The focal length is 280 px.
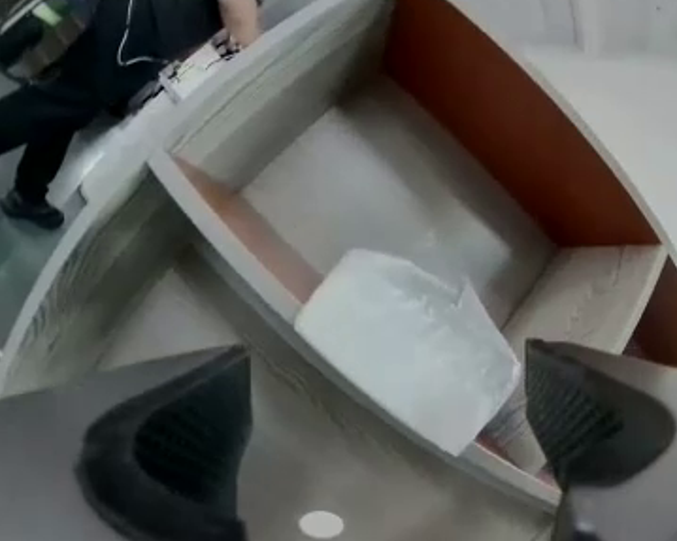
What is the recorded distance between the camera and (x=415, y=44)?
186 millimetres

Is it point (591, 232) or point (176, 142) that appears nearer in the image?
point (176, 142)

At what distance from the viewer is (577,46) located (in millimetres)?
896

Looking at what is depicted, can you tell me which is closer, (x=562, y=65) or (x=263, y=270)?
(x=263, y=270)

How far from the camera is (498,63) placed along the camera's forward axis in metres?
0.143

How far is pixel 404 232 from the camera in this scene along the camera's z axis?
0.269m

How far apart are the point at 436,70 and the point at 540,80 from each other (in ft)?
0.314

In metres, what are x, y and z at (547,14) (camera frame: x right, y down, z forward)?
(1.138, -1.408, 0.908)

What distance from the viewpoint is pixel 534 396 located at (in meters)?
0.074

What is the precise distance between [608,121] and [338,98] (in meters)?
1.156

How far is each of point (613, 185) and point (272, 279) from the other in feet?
0.788

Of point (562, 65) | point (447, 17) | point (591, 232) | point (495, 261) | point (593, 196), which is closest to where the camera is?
point (447, 17)

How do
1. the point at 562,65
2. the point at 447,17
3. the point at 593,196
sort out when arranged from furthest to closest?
the point at 562,65
the point at 593,196
the point at 447,17

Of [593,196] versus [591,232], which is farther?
[591,232]

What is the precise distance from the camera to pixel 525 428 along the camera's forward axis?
175 mm

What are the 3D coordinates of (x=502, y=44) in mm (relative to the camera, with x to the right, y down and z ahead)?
(106, -148, 130)

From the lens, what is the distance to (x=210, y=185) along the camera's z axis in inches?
7.32

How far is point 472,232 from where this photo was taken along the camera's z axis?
26.9 cm

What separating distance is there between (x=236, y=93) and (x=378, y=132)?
15.8 cm

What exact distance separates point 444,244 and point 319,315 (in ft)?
0.596

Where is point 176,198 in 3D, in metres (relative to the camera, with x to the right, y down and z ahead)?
(-0.084, -0.034, 0.137)

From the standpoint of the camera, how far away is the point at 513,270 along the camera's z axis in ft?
0.891

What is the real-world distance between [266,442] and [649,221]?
397 mm
